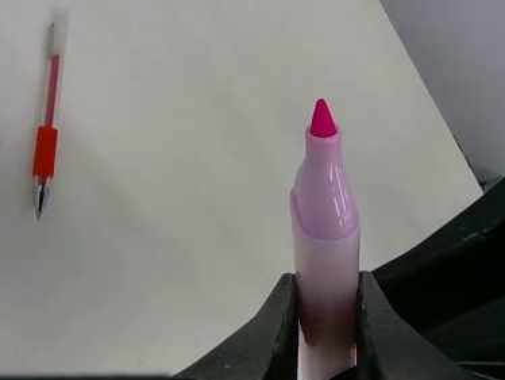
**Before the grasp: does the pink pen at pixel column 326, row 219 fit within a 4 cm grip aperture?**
yes

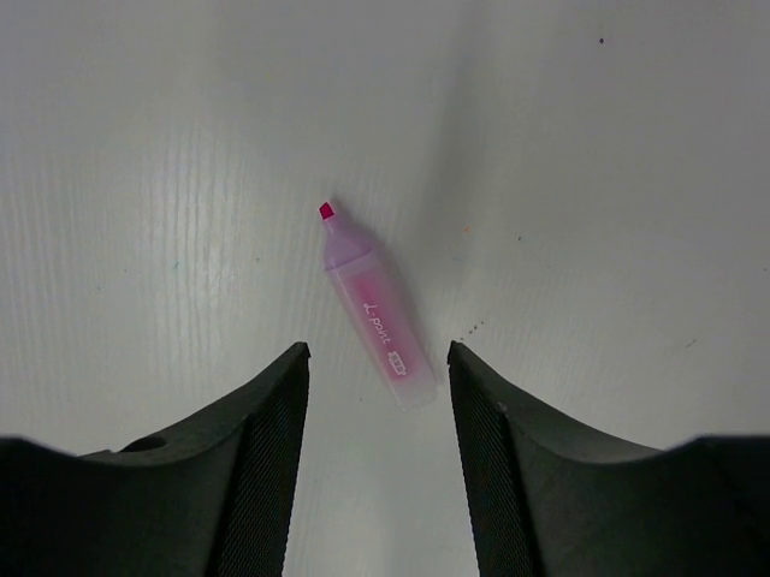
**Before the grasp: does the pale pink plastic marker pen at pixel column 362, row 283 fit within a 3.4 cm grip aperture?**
yes

